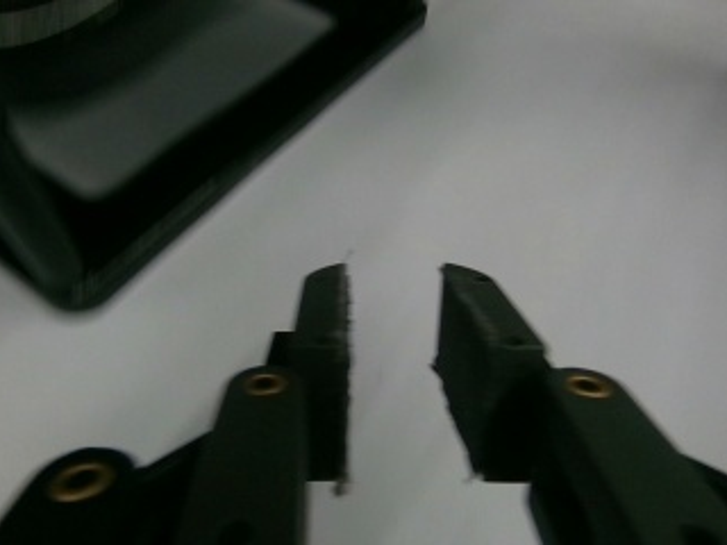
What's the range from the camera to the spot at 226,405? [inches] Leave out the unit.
2.7

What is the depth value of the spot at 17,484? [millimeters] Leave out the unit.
148

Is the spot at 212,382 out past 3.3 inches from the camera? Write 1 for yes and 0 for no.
1

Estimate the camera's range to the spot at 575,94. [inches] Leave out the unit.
11.4

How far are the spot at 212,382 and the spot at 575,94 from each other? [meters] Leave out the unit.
0.256

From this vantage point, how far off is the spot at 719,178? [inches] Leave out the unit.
10.4

